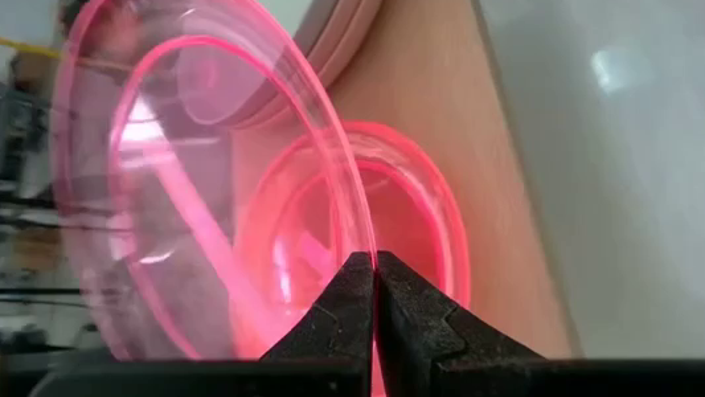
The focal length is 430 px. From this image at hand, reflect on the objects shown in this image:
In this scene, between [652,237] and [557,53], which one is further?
[557,53]

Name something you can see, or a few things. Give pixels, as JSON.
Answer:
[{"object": "held plate", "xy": [203, 159]}]

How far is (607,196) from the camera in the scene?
0.272m

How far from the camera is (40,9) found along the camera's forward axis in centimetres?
410.2

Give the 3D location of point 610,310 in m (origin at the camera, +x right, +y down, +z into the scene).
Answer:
(0.155, 0.067, 0.261)

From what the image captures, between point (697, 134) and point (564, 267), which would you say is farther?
point (564, 267)

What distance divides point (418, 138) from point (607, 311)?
169mm

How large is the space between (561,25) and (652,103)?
8.6 cm

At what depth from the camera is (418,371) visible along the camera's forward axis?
0.067m

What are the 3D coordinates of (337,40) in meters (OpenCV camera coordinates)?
(-0.008, -0.080, 0.216)

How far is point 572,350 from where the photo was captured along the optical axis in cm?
14.2

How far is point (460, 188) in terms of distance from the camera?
0.585ft

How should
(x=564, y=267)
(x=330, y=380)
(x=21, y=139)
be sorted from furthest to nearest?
1. (x=21, y=139)
2. (x=564, y=267)
3. (x=330, y=380)

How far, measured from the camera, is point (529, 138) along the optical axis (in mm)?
312

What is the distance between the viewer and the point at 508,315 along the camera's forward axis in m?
0.156

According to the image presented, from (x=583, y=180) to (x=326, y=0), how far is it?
20.0 centimetres

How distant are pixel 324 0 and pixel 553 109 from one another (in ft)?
0.618

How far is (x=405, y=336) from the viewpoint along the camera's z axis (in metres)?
0.074
